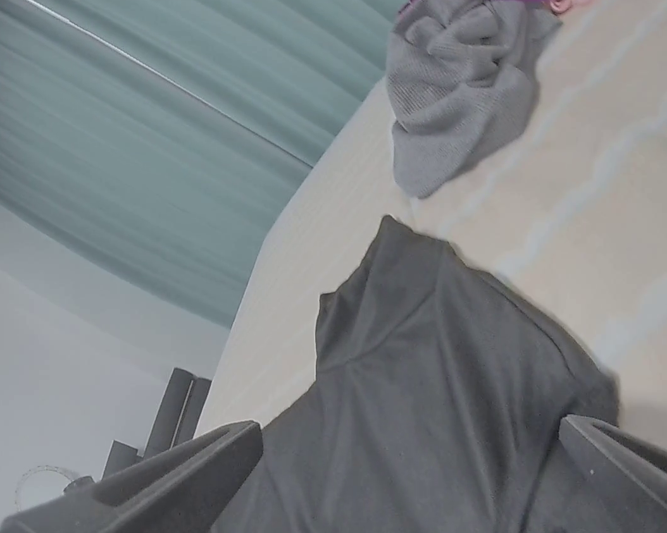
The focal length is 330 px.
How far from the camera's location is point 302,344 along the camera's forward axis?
0.428 metres

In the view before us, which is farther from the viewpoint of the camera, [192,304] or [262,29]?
[192,304]

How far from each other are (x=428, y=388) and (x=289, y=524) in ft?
0.630

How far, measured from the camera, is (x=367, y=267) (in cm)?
30.7

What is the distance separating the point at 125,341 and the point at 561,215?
2.637 metres

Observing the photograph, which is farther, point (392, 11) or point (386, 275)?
point (392, 11)

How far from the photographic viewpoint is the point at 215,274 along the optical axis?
232.4cm

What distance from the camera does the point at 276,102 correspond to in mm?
1463

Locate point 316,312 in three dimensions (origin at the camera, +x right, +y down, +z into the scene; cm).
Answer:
(-2.4, 6.1, 44.1)

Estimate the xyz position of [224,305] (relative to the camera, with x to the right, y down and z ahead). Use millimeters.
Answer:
(-857, 297, 2559)

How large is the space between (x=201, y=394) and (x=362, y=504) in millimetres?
2400

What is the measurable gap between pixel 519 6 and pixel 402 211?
0.241m

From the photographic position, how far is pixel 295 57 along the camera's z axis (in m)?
1.311

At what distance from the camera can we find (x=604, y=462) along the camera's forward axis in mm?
51

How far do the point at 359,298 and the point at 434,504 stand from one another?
0.185 m

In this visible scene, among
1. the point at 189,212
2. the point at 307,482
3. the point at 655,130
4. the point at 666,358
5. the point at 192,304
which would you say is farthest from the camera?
the point at 192,304

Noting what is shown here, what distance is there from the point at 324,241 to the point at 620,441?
530mm

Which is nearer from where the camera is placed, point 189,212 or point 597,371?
point 597,371

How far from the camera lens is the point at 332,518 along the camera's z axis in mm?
200

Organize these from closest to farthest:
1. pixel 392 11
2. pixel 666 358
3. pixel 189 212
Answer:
1. pixel 666 358
2. pixel 392 11
3. pixel 189 212

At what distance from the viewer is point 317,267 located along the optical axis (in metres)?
0.533

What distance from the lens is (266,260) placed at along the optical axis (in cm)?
115.8

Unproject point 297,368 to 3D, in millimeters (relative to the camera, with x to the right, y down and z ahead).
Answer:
(-46, 126, 402)
